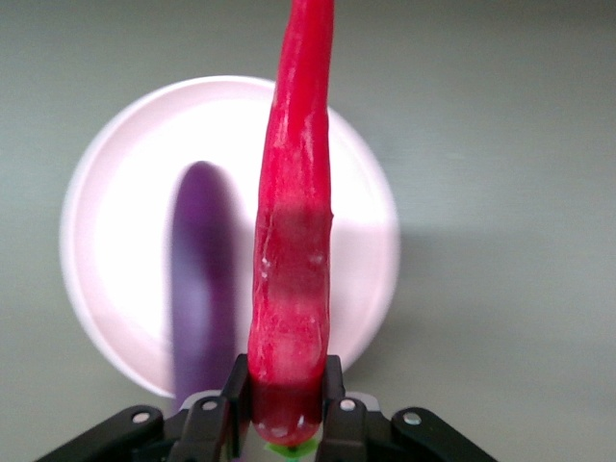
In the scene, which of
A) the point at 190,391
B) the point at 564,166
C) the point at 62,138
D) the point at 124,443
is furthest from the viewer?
the point at 62,138

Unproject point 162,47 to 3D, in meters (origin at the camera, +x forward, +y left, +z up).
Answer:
(0.244, 0.098, 0.124)

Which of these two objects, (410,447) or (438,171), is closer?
(410,447)

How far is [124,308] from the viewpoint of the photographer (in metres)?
0.238

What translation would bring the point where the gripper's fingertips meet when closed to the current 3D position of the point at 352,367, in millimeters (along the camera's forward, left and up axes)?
(77, -37, -23)

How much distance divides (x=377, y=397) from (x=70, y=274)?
206 mm

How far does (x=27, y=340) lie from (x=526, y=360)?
0.334m

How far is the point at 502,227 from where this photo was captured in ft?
0.753

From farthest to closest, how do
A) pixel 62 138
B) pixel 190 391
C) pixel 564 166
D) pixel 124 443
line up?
pixel 62 138
pixel 564 166
pixel 190 391
pixel 124 443

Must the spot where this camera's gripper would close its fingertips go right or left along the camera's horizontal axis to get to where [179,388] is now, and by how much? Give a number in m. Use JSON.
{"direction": "left", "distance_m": 0.062}

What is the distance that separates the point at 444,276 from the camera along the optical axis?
0.234 m

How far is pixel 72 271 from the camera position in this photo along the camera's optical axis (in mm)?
224

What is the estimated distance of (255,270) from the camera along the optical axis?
129mm

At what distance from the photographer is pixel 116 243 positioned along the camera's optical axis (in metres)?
0.239

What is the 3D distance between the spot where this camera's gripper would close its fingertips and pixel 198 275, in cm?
7.3

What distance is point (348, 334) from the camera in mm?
222

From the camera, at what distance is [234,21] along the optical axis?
0.788ft

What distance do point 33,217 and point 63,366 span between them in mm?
105

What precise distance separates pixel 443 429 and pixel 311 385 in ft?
0.151

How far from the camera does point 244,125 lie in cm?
23.4

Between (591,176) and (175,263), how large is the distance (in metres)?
0.249

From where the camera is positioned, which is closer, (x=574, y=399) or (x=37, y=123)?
(x=574, y=399)

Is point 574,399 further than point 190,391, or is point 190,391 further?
point 574,399

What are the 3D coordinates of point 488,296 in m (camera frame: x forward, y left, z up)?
(0.232, -0.111, -0.039)

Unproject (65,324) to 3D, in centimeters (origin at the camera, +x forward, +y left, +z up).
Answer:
(25.5, 16.9, -6.2)

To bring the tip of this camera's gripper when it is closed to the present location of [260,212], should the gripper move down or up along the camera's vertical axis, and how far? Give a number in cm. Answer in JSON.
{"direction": "up", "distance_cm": 7.0}
